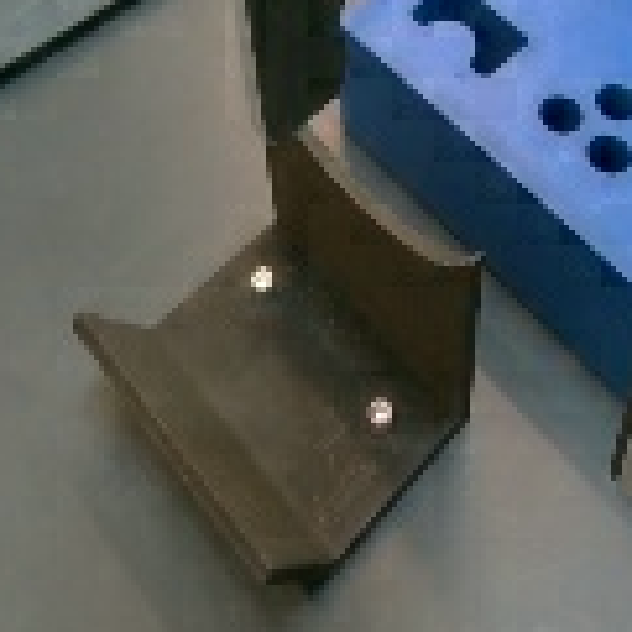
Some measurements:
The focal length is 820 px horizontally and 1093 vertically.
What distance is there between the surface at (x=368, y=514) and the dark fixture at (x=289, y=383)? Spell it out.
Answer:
six centimetres
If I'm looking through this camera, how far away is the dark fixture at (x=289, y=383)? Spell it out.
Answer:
thirty-five centimetres
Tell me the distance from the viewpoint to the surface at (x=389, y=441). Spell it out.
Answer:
thirty-three centimetres
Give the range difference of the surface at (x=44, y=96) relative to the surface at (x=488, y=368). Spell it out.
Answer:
eleven centimetres
